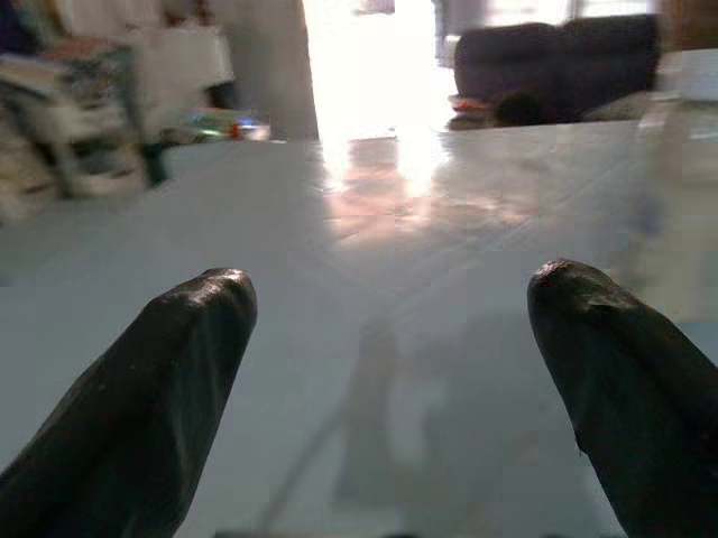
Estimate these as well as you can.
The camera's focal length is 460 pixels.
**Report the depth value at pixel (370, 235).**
38.6 centimetres

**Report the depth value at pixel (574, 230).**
36.6 centimetres

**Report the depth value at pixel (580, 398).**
8.0 centimetres

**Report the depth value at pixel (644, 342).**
6.7 centimetres

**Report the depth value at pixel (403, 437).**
19.0 centimetres

